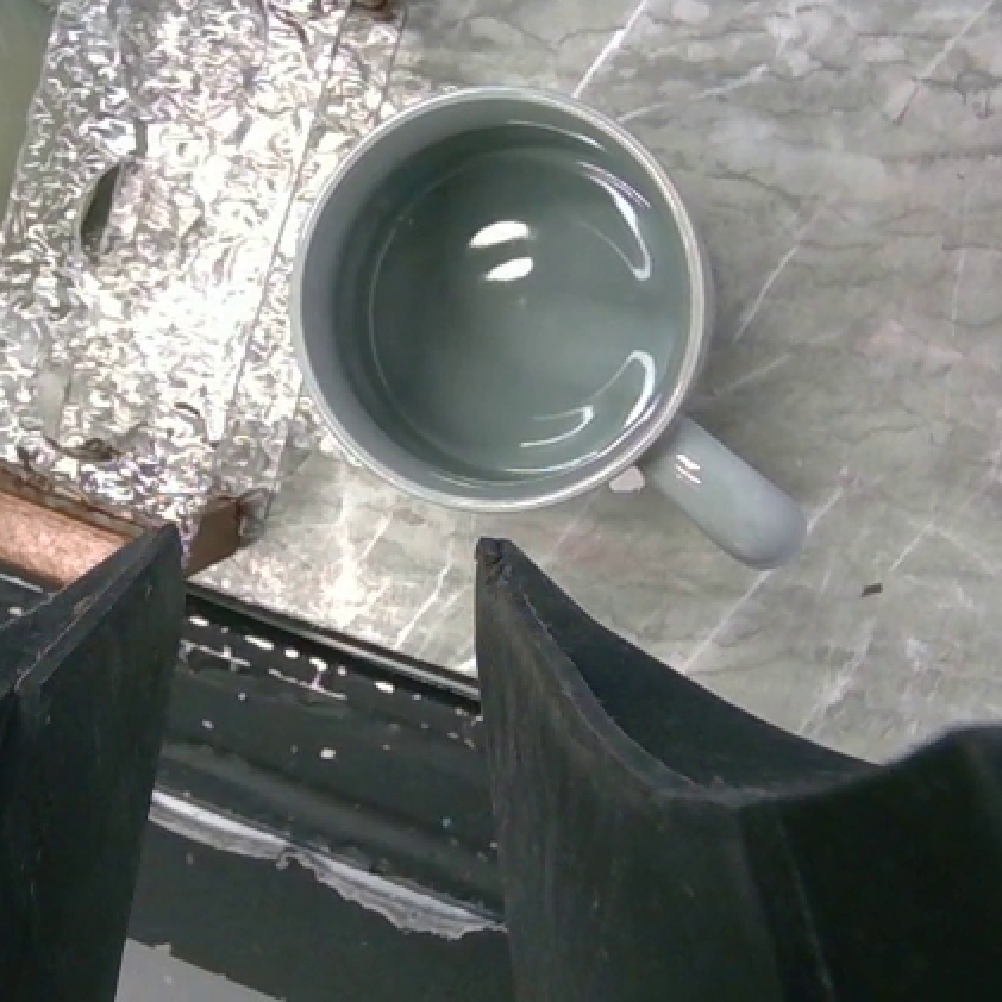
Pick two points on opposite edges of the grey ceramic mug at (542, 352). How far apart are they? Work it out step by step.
Actual span ≈ 8.5 cm
Edges: (329, 432), (706, 292)
Apparent span = √((706 − 329)² + (432 − 292)²) = 402 px
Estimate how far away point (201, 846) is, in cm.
34.0
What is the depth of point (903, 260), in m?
0.28
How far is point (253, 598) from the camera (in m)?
0.34
